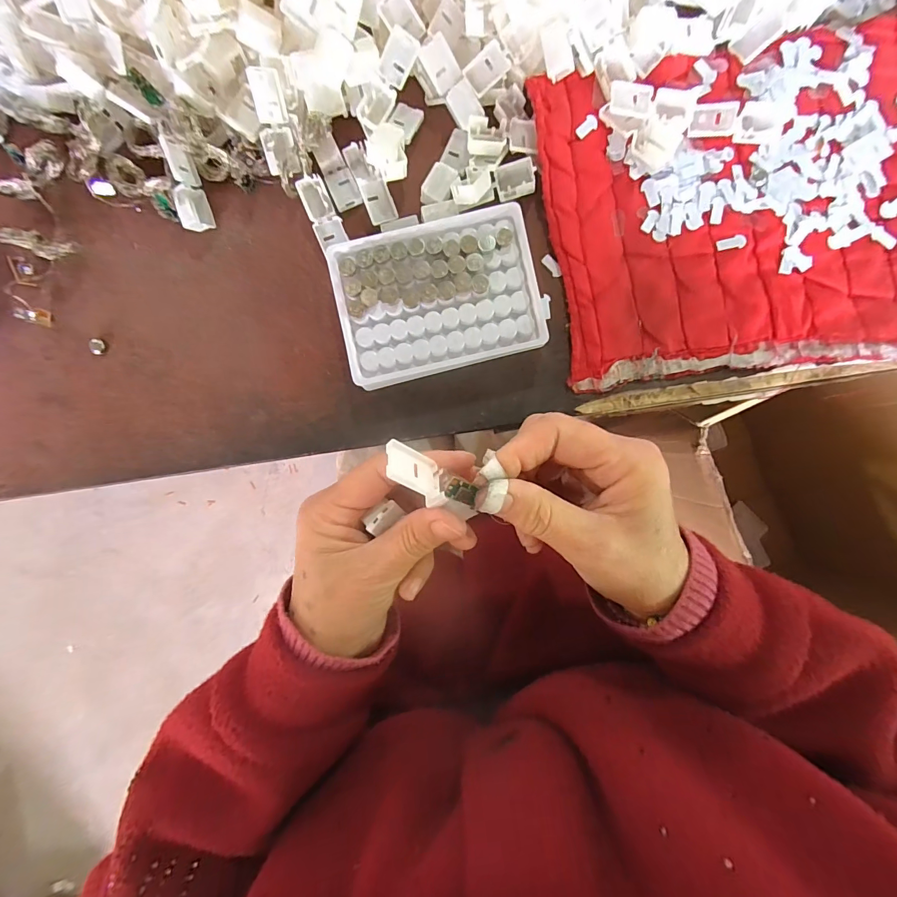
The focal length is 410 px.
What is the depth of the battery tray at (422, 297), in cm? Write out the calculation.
Endpoints: (338, 318), (535, 273)
Real size ~ 13.6 cm
Size in the image = sqrt((535 - 338)**2 + (318 - 273)**2) = 202 px
Distance = focal length * real size / size in the image = 410 * 13.6 / 202 = 27.6 cm
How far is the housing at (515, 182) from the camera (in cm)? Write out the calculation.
Endpoints: (495, 185), (536, 174)
Real size ~ 2.9 cm
Size in the image = sqrt((536 - 495)**2 + (185 - 174)**2) = 42 px
Distance = focal length * real size / size in the image = 410 * 2.9 / 42 = 28.3 cm
